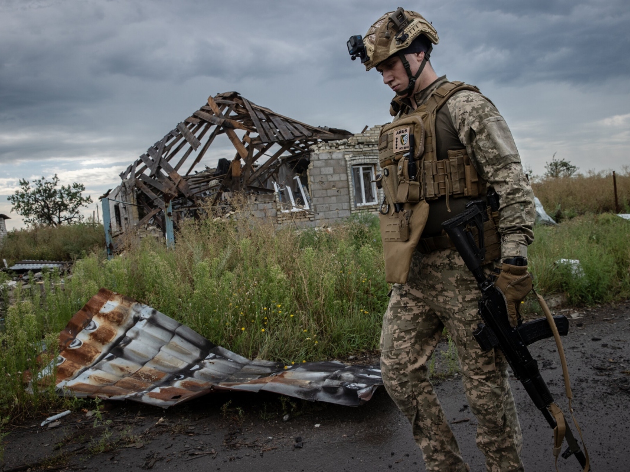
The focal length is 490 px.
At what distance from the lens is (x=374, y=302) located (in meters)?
5.37

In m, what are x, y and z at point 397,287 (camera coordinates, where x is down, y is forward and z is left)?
(0.25, 2.41, -0.41)

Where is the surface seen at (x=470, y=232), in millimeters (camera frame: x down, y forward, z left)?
(-14, 2069, -659)

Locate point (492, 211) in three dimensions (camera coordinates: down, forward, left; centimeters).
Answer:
(-11, 213, -78)

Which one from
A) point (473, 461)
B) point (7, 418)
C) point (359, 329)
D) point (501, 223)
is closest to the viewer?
point (501, 223)

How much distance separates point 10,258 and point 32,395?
1384 centimetres

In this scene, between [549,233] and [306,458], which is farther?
[549,233]

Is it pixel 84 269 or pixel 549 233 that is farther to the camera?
pixel 549 233

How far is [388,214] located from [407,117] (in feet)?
1.52

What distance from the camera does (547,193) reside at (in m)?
15.5

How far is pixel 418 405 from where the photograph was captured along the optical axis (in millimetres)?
2213

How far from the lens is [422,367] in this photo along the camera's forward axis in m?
2.23

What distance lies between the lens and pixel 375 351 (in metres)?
4.64

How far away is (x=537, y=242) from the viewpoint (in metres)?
7.53

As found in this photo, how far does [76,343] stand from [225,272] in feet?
4.95

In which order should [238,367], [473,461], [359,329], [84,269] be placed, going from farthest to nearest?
[84,269] > [359,329] > [238,367] > [473,461]

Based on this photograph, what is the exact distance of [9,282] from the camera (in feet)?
27.3

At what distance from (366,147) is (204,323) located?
1215cm

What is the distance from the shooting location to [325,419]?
129 inches

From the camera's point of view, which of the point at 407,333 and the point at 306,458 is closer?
the point at 407,333

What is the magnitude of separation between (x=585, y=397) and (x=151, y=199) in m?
13.0

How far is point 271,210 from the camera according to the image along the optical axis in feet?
50.5

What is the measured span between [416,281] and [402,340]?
0.93 feet
